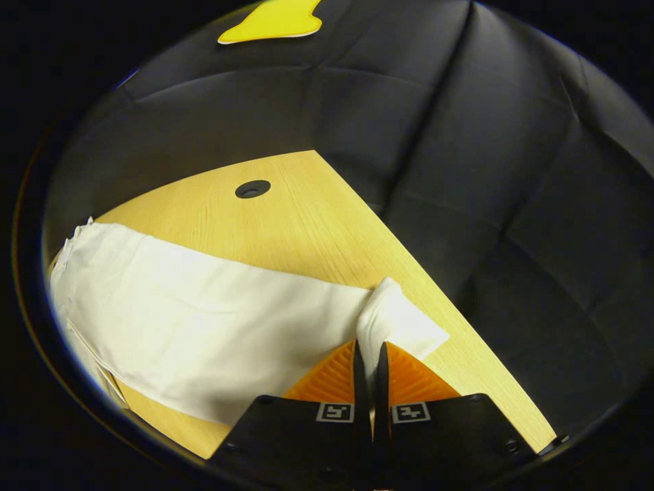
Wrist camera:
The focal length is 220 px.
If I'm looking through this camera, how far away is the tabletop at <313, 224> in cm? About 24.4 centimetres from the camera.
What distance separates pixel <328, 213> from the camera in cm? 26.0 centimetres or so.
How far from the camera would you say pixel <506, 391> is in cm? Maybe 8.8 centimetres.
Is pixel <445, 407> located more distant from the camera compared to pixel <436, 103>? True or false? False
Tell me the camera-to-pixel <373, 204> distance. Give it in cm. Roughly 55.4 centimetres.
